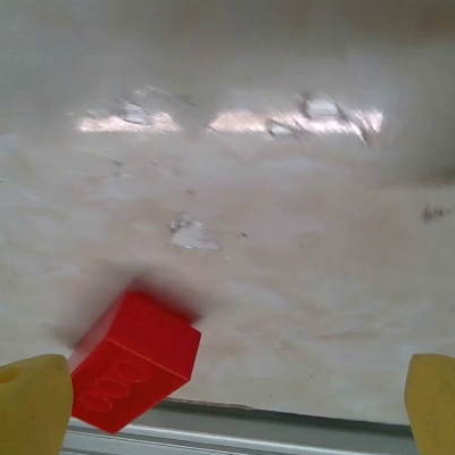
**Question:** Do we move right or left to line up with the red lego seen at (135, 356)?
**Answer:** Going by the photo, left.

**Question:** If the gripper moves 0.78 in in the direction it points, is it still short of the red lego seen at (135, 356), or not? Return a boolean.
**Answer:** True

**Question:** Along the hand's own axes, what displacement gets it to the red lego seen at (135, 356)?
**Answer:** The gripper should go 1.3 in left, 1.3 in down and 1.6 in forward.

